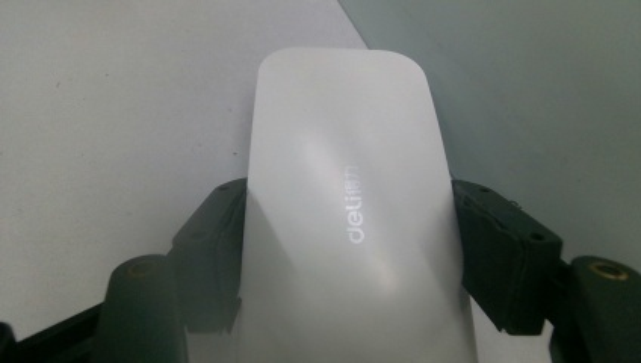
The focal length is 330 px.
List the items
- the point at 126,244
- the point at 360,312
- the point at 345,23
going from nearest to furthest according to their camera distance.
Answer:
1. the point at 360,312
2. the point at 126,244
3. the point at 345,23

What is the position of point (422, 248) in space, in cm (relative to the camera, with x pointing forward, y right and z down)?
(7.7, 2.4, 1.6)

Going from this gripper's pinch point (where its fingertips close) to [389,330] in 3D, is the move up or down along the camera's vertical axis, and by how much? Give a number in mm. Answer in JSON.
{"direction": "down", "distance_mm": 25}

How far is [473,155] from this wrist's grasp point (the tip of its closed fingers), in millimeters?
52

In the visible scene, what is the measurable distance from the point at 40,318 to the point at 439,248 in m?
0.124

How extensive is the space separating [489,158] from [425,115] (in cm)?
3.9

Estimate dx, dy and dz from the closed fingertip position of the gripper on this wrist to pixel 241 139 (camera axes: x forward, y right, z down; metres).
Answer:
(0.020, -0.041, -0.023)

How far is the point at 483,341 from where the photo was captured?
10.8 cm

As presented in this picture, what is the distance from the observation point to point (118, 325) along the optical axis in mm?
49

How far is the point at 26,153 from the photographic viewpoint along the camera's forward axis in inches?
4.92

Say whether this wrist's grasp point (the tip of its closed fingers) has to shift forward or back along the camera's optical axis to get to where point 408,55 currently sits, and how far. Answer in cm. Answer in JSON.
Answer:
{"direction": "forward", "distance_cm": 2.5}

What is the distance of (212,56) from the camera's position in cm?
14.8

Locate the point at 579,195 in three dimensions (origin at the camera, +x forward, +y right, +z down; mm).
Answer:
(96, 76, 4)

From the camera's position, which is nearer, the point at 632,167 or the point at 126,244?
the point at 632,167

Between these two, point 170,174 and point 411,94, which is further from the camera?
point 170,174

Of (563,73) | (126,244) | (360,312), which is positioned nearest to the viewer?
(360,312)

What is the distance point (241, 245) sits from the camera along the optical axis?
81mm

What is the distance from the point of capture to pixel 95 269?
0.110 metres

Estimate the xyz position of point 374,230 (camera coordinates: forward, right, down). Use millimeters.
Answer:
(78, 13, 12)

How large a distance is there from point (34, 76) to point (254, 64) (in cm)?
9.2

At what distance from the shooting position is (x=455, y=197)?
8.7cm

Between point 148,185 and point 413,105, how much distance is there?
9.8cm

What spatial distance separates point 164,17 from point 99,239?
0.106m

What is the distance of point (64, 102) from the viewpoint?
5.29 inches

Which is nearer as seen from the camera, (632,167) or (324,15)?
(632,167)

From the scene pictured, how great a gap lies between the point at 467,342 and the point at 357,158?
0.049 metres

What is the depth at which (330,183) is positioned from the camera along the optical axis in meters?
0.083
